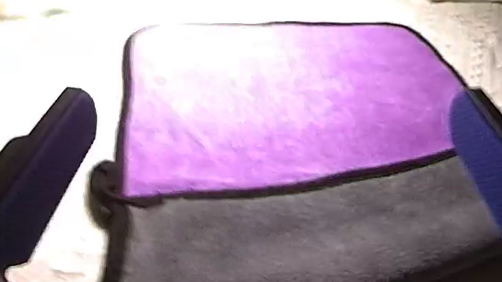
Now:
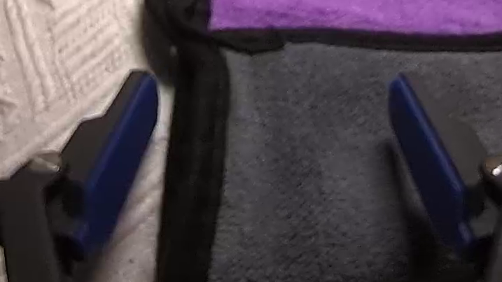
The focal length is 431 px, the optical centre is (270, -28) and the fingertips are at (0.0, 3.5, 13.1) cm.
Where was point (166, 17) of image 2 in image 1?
[99, 191]
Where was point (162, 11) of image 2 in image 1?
[97, 189]
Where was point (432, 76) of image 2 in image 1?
[262, 211]
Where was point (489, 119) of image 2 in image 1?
[306, 231]
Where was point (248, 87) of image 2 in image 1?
[142, 223]
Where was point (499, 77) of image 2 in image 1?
[318, 206]
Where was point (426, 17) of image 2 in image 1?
[266, 176]
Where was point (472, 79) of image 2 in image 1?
[295, 209]
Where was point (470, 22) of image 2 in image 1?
[301, 174]
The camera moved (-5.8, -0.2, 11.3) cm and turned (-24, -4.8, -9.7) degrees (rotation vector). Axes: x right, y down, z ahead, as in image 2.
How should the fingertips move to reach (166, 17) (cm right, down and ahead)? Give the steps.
Match in image 1: (99, 191)
Lens distortion: too large to triangulate
Depth ≈ 13.7 cm
Right of the camera = (x − centre x) × depth / focal length = (166 − 270) × 13.7 / 431 = -3.3 cm
Down from the camera = (y − centre y) × depth / focal length = (17 − (-28)) × 13.7 / 431 = 1.4 cm
Offset = (right, down, depth) − fingertips = (-3.3, 1.4, 13.7) − (0.0, 3.5, 13.1) = (-3.3, -2.1, 0.6) cm
Between the fingers? maybe
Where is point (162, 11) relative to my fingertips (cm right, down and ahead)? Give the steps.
Match in image 1: (97, 189)
Lens distortion: too large to triangulate
Depth ≈ 13.8 cm
Right of the camera ≈ -3.6 cm
Down from the camera ≈ 1.3 cm
Offset = (right, down, depth) − fingertips = (-3.6, 1.3, 13.8) − (0.0, 3.5, 13.1) = (-3.6, -2.2, 0.7) cm
Between the fingers? no
